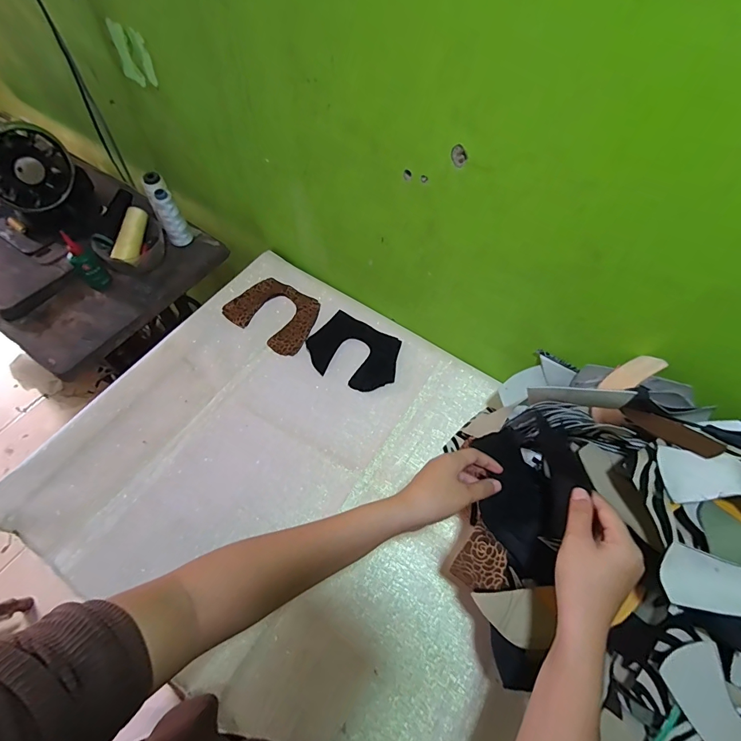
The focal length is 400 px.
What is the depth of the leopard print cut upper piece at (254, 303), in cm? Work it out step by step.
Opposite edges: (229, 301), (300, 349)
True size ~ 15.9 cm
Apparent size = sqrt((300 - 229)**2 + (349 - 301)**2) = 86 px
Depth = focal length * true size / apparent size = 400 * 15.9 / 86 = 74.0 cm
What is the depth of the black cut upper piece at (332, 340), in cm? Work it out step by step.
Opposite edges: (307, 338), (394, 381)
True size ~ 17.2 cm
Apparent size = sqrt((394 - 307)**2 + (381 - 338)**2) = 97 px
Depth = focal length * true size / apparent size = 400 * 17.2 / 97 = 70.9 cm
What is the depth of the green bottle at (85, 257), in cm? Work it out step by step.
Opposite edges: (59, 232), (108, 288)
True size ~ 13.6 cm
Apparent size = sqrt((108 - 59)**2 + (288 - 232)**2) = 74 px
Depth = focal length * true size / apparent size = 400 * 13.6 / 74 = 73.5 cm
